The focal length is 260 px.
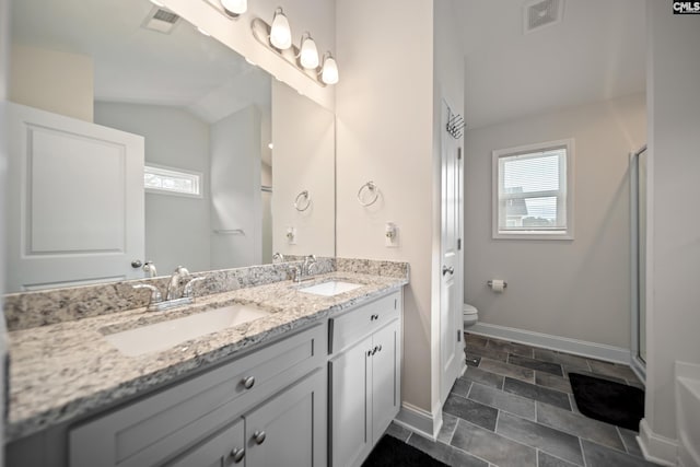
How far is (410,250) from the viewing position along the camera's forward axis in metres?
1.60

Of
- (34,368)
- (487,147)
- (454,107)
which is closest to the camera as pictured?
(34,368)

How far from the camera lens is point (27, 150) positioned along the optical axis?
0.74m

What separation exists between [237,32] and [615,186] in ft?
10.9

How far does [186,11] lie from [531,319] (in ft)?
12.0

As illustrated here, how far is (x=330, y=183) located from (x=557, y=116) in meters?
2.59

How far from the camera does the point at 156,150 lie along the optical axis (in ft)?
3.38

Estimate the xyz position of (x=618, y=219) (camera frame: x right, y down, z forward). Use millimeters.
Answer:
(2528, -134, 2436)

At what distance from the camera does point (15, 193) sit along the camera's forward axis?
28.5 inches

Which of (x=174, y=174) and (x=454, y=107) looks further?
(x=454, y=107)

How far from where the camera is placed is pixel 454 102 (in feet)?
6.49

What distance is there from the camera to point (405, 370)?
63.4 inches

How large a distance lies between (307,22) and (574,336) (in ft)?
11.9

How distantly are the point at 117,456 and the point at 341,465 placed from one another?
91 cm

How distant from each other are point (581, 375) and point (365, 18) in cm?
327

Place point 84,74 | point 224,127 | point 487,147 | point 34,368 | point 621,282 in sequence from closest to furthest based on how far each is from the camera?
1. point 34,368
2. point 84,74
3. point 224,127
4. point 621,282
5. point 487,147

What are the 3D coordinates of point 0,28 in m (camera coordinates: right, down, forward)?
(-0.61, -0.35, 0.45)

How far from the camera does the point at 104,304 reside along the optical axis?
34.7 inches

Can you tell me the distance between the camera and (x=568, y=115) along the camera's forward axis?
105 inches

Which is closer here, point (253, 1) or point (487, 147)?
point (253, 1)

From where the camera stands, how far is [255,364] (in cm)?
76

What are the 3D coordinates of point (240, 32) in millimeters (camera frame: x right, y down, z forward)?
(-557, -1019, 1311)

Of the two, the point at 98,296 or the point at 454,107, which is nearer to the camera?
the point at 98,296
